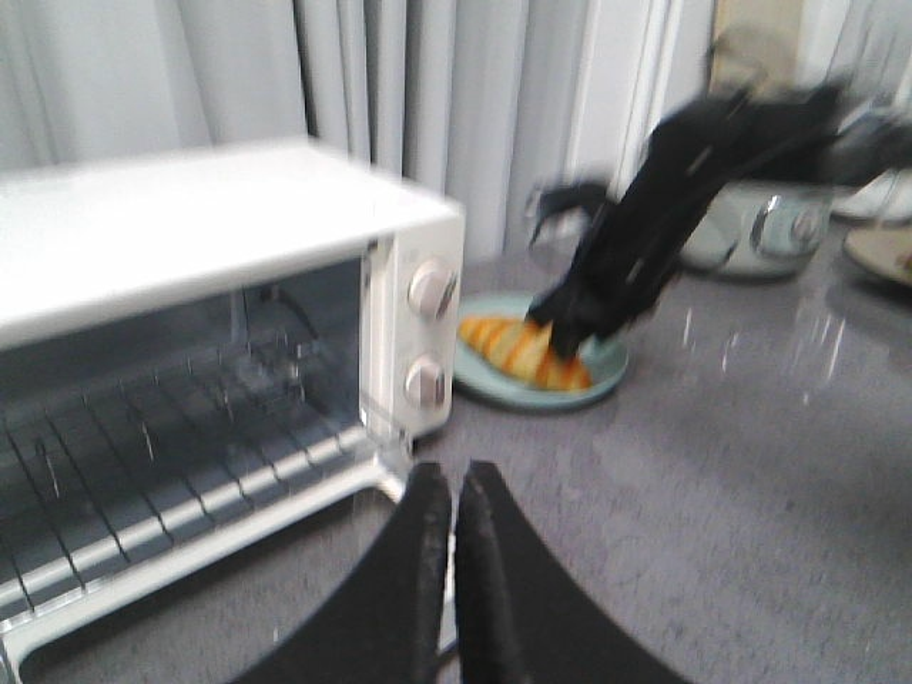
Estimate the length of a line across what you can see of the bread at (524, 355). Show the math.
Real span ≈ 5.5 cm
Edges: (519, 378), (533, 322)
Span in the image = sqrt((533 - 519)^2 + (378 - 322)^2) = 58 px
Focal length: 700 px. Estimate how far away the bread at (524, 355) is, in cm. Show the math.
Distance = focal length * real span / span in the image = 700 * 5.5 / 58 = 66.4 cm
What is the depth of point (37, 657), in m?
0.385
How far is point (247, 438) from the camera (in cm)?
50.5
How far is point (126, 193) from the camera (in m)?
0.466
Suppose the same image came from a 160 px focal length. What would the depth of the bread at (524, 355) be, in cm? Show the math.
Distance = focal length * real span / span in the image = 160 * 5.5 / 58 = 15.2 cm
